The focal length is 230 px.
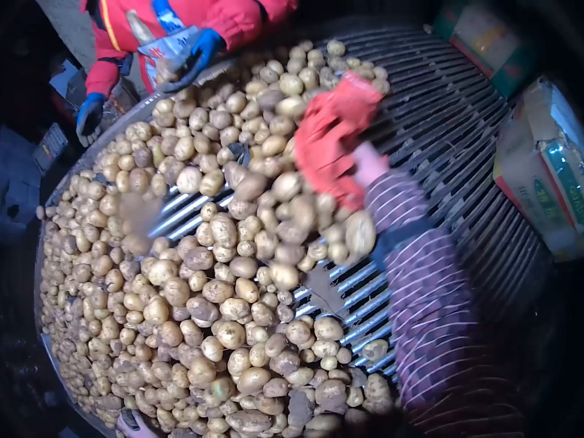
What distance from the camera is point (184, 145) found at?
372 mm

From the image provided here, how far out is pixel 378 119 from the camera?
461 mm

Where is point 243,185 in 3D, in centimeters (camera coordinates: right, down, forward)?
(-7.7, -5.2, 34.6)

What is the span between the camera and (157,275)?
331 millimetres

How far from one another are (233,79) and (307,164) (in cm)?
31.6

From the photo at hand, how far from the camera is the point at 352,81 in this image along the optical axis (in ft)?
1.075

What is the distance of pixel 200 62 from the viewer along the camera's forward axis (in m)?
0.280

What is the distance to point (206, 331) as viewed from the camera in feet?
1.138

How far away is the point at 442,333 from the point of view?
182 mm

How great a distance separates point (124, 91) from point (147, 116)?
718 mm

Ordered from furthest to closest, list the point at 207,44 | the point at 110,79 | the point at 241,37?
the point at 110,79 > the point at 241,37 > the point at 207,44

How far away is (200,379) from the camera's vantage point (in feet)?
0.862

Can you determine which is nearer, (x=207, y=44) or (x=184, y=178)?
(x=207, y=44)

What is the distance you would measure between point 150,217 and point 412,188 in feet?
1.629

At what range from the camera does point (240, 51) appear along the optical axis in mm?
404

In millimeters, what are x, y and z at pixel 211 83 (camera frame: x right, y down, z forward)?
(-183, -308, 421)

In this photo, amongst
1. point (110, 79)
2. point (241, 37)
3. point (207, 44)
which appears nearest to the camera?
point (207, 44)

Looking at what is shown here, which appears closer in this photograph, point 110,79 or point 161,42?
point 161,42

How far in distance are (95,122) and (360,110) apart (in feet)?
2.227

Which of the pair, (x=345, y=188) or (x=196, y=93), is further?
(x=196, y=93)

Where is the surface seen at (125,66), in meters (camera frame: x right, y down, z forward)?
(-0.489, -0.446, 0.403)

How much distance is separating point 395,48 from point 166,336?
0.941m

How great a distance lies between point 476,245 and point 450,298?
287mm
